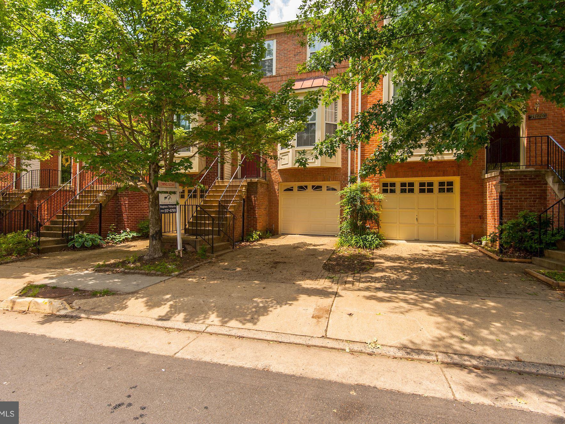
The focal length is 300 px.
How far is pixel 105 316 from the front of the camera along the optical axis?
188 inches

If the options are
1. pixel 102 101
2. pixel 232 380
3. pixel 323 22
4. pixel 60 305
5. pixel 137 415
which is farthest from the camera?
pixel 323 22

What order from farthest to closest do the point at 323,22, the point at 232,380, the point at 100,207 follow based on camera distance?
the point at 100,207 → the point at 323,22 → the point at 232,380

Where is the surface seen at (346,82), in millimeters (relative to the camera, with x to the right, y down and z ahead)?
(1746, -3544, 8353)

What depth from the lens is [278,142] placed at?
8.24m

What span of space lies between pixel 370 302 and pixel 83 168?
21.8 feet

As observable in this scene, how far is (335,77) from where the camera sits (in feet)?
28.0

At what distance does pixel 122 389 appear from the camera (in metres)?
2.85

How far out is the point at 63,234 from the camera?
34.0 ft

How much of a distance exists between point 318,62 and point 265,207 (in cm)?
666

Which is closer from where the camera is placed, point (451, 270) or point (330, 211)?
point (451, 270)

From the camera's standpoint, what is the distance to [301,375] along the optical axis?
3209 millimetres

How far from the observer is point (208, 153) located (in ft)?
23.8

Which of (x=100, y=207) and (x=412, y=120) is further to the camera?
(x=100, y=207)

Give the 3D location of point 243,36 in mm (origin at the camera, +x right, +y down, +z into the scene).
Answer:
(-1005, -4473, 7656)

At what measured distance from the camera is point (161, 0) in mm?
5529

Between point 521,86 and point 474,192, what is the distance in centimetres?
817

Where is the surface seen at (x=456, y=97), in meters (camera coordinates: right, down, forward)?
(3.66, -2.40, 6.53)

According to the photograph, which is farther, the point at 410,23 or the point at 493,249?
the point at 493,249

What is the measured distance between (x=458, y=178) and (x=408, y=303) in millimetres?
8161

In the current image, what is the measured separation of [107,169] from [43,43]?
3.12 metres

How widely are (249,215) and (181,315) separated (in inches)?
313

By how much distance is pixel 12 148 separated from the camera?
6.61 m
